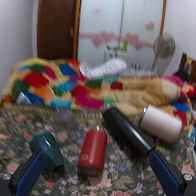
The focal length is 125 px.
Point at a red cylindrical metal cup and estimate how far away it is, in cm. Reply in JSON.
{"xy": [92, 155], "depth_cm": 26.0}
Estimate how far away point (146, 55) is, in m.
1.986
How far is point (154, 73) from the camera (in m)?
0.880
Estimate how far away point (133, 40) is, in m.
1.820
